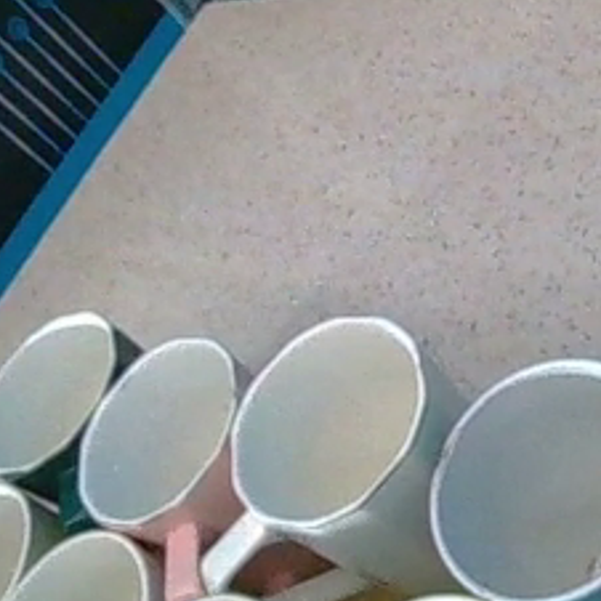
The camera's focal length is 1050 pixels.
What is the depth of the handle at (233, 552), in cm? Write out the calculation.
Actual size: about 3.1 cm
Edges: (203, 583), (262, 524)
Size in the image = sqrt((262 - 203)^2 + (583 - 524)^2) = 83 px
Depth = focal length * actual size / size in the image = 1050 * 3.1 / 83 = 39.2 cm
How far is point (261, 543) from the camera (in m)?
0.367
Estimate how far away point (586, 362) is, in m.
0.335
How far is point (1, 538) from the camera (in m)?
0.464
